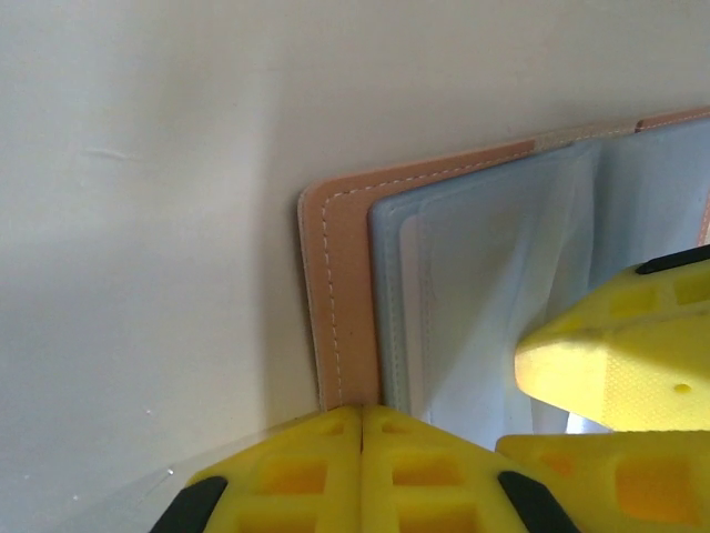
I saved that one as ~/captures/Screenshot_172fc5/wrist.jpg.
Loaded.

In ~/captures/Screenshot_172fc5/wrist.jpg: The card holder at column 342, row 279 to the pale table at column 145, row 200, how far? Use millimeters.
35 mm
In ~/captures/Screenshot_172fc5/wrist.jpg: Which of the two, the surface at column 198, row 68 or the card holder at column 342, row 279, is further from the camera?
The card holder at column 342, row 279
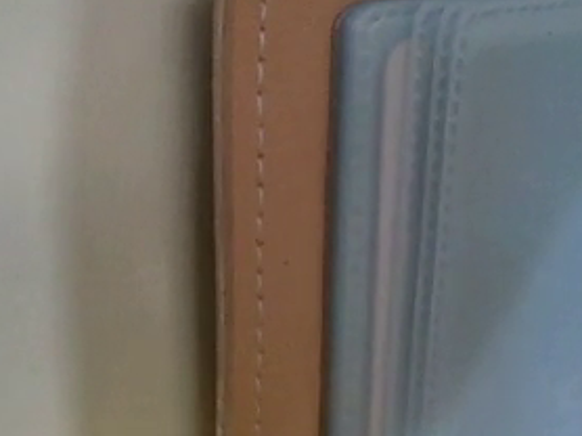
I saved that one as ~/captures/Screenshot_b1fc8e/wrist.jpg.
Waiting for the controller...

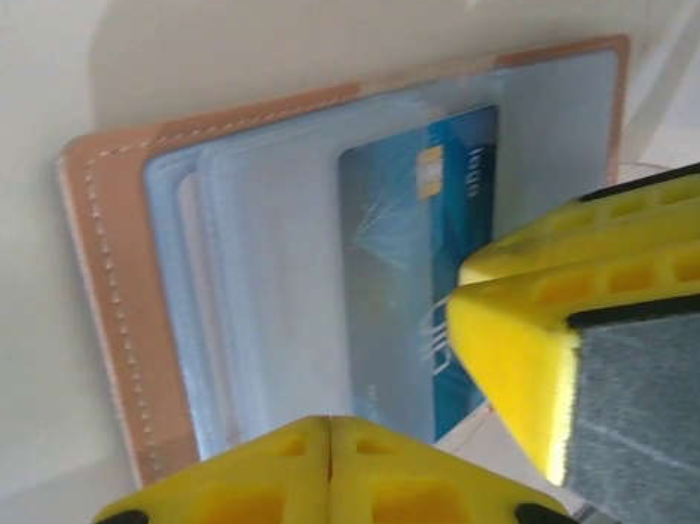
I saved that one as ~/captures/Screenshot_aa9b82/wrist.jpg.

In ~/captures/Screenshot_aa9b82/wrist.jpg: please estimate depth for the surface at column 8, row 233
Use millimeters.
84 mm
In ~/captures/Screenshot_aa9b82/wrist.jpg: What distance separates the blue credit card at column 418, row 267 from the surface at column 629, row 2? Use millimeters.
111 mm
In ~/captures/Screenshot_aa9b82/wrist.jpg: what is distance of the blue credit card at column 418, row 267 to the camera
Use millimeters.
132 mm
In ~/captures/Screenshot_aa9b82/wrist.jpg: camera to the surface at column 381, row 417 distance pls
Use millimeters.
138 mm
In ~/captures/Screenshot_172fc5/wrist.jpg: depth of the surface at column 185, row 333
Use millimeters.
70 mm
